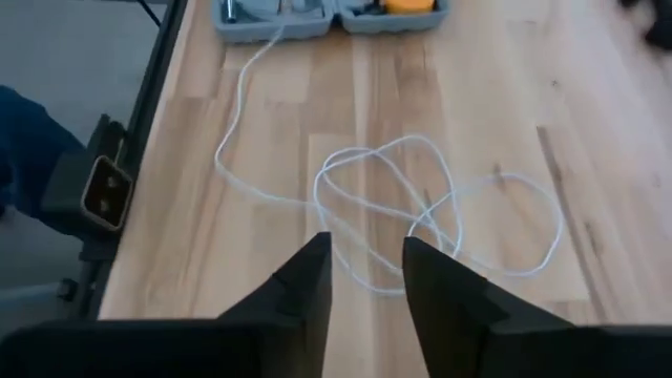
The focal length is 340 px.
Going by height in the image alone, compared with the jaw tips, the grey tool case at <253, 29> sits higher.
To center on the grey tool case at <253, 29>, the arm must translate left.
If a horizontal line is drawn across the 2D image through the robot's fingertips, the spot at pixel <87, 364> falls below it.
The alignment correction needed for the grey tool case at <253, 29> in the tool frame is 9.3 cm left and 8.7 cm up.
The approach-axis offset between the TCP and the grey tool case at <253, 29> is 27.0 cm.
